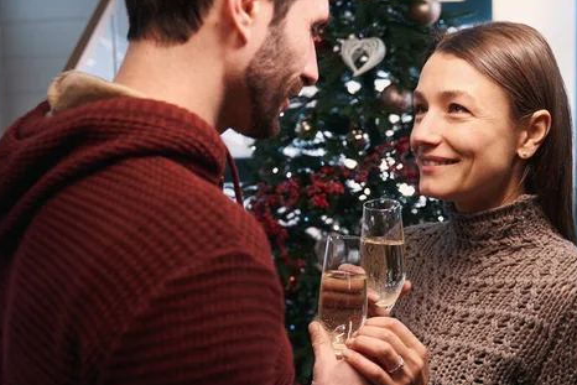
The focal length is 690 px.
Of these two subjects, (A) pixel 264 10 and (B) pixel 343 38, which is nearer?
(A) pixel 264 10

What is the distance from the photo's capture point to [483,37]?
1414mm

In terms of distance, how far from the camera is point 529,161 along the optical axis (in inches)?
56.9

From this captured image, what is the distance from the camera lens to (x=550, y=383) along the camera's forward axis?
4.07 feet

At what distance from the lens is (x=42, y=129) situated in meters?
0.78

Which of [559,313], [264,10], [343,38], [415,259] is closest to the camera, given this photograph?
[264,10]

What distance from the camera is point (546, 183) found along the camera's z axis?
142 centimetres

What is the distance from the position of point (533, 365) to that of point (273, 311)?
76 centimetres

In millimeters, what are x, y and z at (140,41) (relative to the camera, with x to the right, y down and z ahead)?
(-181, -185, 853)

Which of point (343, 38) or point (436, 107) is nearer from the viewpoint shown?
point (436, 107)

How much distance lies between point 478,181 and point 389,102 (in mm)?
1431

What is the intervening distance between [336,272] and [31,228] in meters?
0.59

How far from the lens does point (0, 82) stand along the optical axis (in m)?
4.78

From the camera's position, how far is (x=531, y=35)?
4.70 ft

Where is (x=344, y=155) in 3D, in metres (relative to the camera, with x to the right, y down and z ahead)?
(0.23, -0.15, 2.85)

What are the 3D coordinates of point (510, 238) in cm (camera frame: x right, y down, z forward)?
(45, 9, 140)

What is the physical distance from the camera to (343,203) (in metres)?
2.87

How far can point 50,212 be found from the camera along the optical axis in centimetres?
71

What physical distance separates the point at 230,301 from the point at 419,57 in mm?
2349

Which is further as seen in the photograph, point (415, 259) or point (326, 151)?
point (326, 151)

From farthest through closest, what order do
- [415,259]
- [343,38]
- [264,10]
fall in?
[343,38] → [415,259] → [264,10]

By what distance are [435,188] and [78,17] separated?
4068mm

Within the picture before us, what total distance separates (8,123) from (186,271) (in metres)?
4.61
